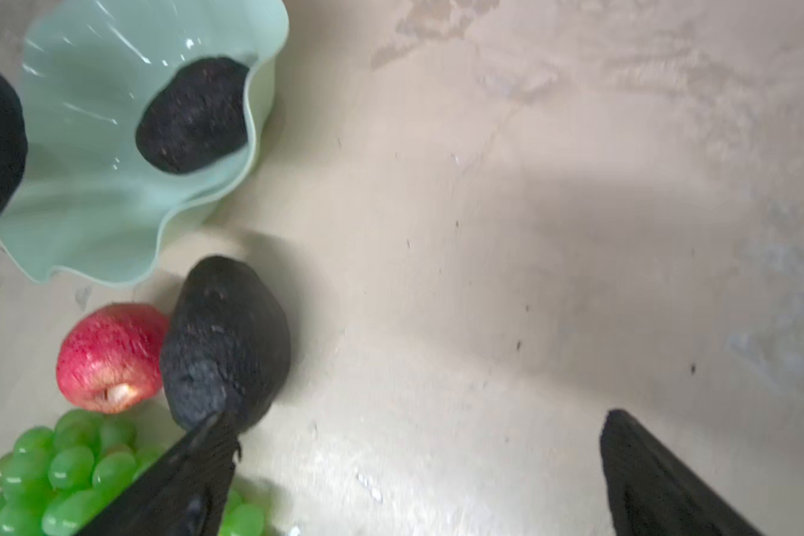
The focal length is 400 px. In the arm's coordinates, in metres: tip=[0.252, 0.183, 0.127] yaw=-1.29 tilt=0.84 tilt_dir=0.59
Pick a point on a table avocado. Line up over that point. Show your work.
Table avocado: pixel (224, 340)
Going straight down, the gripper lands at: (489, 393)
Gap right in the picture ≈ -0.116 m
Gap up in the picture ≈ 0.023 m
Picture right, in the arm's axes = (cos(yaw), sin(yaw)) = (cos(-1.29), sin(-1.29)) = (0.277, -0.961)
Picture up, in the arm's axes = (-sin(yaw), cos(yaw)) = (0.961, 0.277)
Move = gap right × picture right + gap up × picture up = -0.116 × (0.277, -0.961) + 0.023 × (0.961, 0.277) = (-0.010, 0.118) m
Target = tip + move = (0.252, 0.183) + (-0.010, 0.118) = (0.242, 0.301) m
Length of the move = √((-0.010)² + 0.118²) = 0.118 m
Lined up already (within 0.02 m)? 0.118 ≥ 0.02, so no
